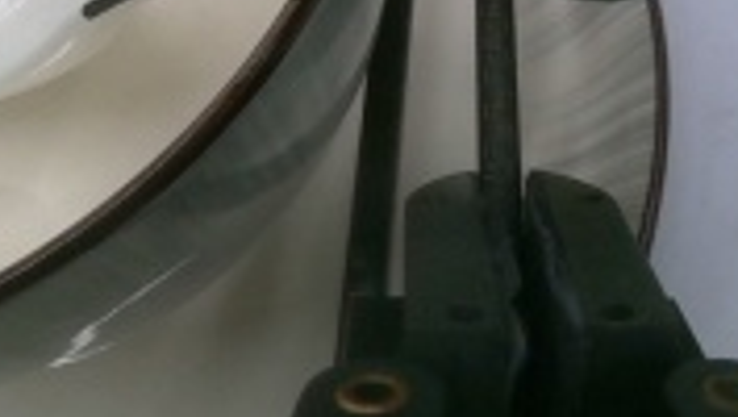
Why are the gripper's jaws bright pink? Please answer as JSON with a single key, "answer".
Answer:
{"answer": "The jaws aren't bright pink; they are a very dark, blackish green."}
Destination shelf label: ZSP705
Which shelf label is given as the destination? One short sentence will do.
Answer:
The destination shelf label is ZSP705.
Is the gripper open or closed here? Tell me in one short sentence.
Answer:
The gripper looks nearly closed, with only a narrow gap between its jaws.
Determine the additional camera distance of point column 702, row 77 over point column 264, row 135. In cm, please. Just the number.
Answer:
6.4
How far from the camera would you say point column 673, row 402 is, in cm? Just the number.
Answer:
6.8
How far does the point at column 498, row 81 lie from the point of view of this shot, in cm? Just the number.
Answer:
11.0
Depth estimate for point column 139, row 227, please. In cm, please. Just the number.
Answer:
7.8
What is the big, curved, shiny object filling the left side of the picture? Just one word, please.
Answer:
Dish
